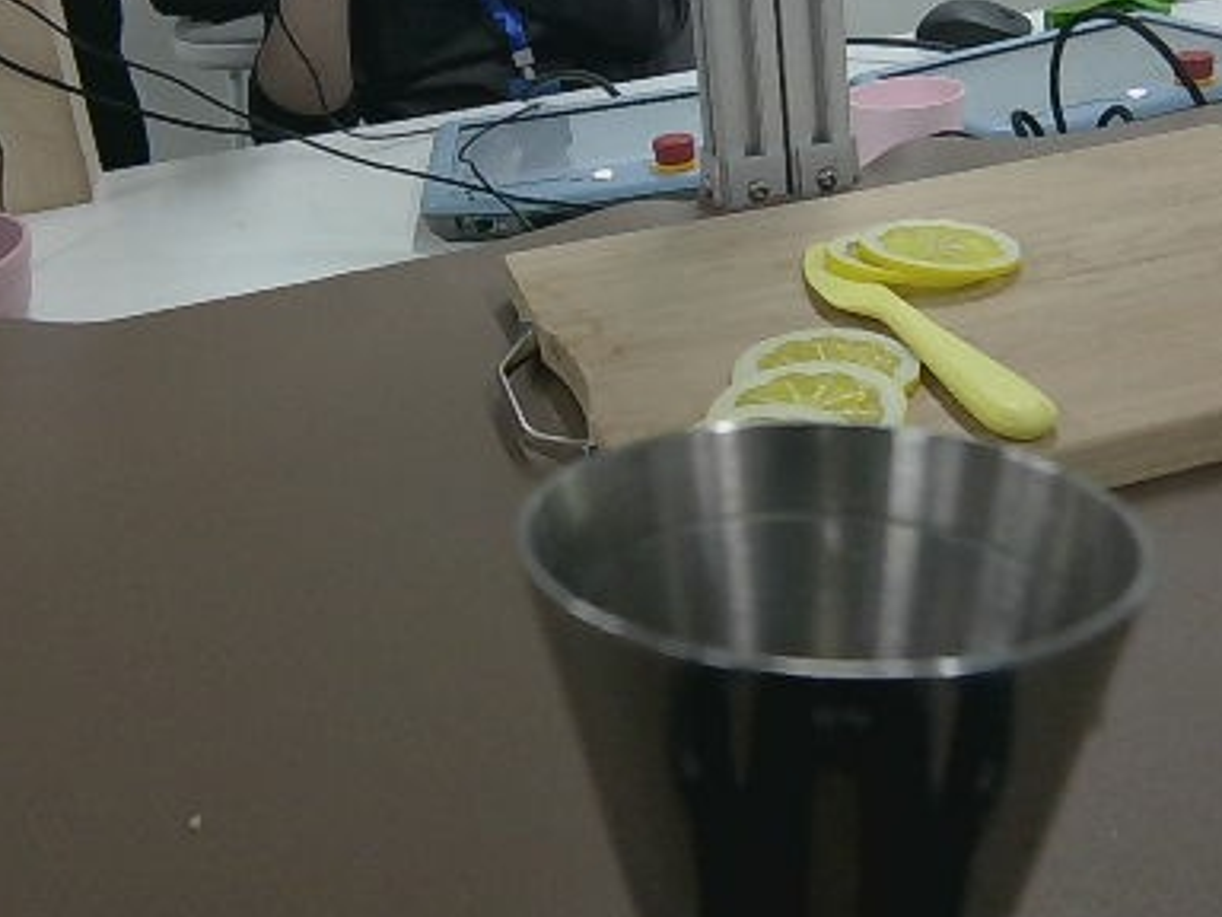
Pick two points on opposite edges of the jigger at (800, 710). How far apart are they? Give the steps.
Physical span ≈ 6.2 cm
Endpoints: (571, 710), (1096, 710)
Apparent span = 1096 - 571 = 525 px
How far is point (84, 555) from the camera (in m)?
0.435
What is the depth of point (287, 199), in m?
1.130
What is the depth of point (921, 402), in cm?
43.3
